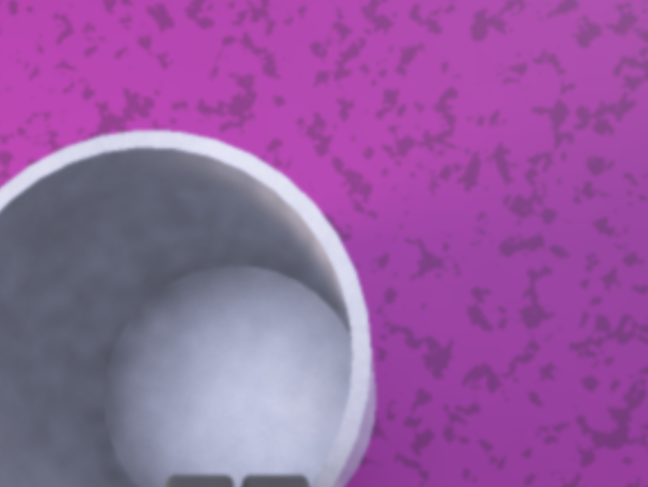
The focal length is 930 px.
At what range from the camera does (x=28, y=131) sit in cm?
28.8

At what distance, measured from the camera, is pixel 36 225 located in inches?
7.18

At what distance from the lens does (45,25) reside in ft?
0.970

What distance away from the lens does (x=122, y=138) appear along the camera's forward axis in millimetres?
168

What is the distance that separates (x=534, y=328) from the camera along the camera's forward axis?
0.265 meters

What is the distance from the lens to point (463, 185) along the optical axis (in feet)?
0.903

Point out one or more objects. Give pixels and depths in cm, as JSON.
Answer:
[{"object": "mug", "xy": [151, 360], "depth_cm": 26.5}]

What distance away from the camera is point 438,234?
27.3cm
